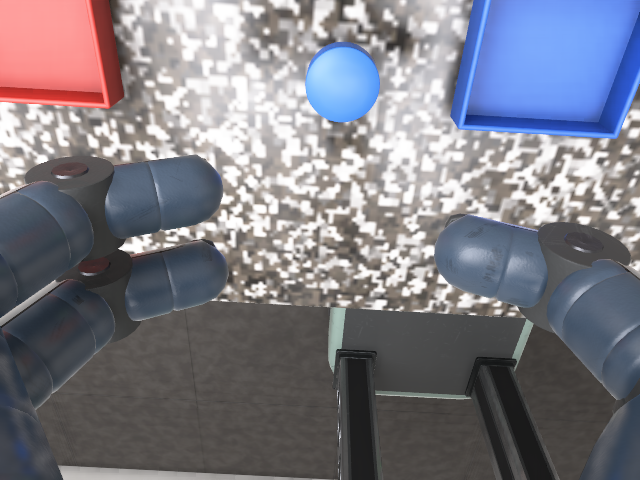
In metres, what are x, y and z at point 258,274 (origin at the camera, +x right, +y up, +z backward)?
(-0.035, -0.020, -0.275)

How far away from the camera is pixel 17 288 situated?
79mm

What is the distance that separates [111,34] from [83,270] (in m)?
0.14

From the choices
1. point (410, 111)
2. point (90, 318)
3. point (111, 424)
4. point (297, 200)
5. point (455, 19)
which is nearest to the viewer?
point (90, 318)

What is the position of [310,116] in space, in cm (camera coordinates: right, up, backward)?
(-0.4, 5.8, -22.5)

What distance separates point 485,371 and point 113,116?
113.5cm

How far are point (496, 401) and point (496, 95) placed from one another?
1034mm

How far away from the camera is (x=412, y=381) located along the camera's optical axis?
1250mm

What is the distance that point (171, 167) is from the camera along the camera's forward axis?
0.10 meters

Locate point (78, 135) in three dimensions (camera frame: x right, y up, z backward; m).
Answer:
(-0.117, 0.050, -0.232)

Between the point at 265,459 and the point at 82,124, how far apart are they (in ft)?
6.21

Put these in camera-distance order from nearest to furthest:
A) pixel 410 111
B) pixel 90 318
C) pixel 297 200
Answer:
pixel 90 318 → pixel 410 111 → pixel 297 200

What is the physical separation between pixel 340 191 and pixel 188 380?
156.3cm

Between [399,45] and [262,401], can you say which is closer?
[399,45]

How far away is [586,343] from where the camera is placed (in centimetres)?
9.0

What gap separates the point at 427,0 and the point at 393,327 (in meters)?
1.01

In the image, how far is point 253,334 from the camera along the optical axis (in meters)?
1.53

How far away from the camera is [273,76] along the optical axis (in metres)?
0.21

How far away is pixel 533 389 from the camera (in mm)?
1636

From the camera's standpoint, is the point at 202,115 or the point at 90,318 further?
the point at 202,115

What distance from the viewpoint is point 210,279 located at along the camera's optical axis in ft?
0.37

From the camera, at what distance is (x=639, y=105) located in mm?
219

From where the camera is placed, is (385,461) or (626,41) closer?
(626,41)
